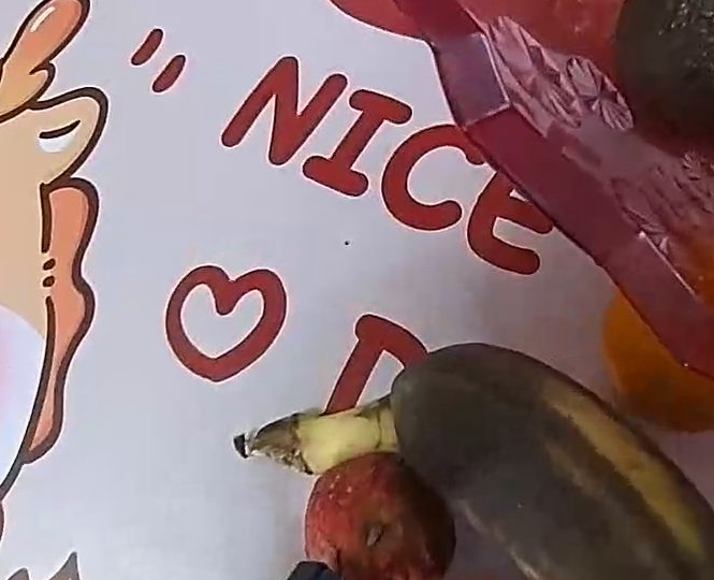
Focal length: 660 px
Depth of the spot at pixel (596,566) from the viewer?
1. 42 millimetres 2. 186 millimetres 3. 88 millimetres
3
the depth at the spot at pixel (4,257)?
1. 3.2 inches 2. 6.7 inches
2
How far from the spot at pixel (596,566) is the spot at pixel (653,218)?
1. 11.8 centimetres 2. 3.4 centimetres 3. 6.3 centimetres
3
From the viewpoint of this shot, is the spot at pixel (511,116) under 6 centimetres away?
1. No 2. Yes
1
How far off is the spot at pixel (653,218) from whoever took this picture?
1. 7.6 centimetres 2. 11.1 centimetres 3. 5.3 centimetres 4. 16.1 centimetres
2
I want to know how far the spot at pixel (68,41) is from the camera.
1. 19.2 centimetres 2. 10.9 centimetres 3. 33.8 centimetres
1
